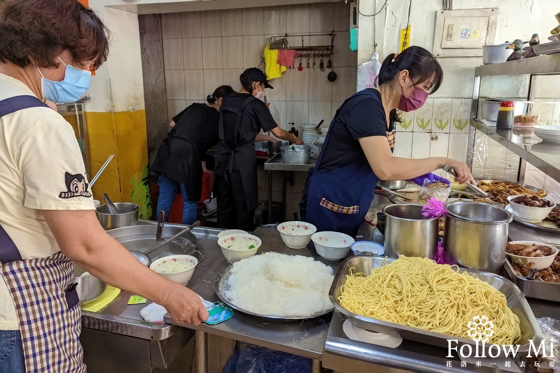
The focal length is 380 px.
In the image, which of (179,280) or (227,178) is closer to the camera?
(179,280)

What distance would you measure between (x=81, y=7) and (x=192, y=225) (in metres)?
1.24

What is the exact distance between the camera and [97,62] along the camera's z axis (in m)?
1.24

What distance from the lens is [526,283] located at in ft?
4.52

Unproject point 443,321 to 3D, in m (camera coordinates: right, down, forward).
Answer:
(0.50, 0.41, 1.17)

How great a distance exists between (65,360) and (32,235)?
1.31ft

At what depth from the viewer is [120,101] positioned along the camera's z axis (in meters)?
4.08

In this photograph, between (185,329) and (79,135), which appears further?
(79,135)

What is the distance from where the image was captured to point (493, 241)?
1479 mm

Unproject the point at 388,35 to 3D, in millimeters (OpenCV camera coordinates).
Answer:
(887, -1232, 3135)

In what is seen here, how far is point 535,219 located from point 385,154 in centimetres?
88

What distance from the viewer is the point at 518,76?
2.99 meters

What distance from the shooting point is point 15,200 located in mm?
1009

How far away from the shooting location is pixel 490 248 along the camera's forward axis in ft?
4.87

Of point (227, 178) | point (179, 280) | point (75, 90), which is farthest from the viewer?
point (227, 178)

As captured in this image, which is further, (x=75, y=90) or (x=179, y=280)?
(x=179, y=280)

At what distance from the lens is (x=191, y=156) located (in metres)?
4.01

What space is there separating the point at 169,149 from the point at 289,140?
130cm

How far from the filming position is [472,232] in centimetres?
149

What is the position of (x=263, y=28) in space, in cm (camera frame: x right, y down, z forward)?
(-21, -195, 475)

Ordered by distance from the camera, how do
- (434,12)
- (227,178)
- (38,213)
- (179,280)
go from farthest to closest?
(227,178) > (434,12) > (179,280) > (38,213)

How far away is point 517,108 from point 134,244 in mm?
2629

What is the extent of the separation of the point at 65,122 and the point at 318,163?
5.09 ft
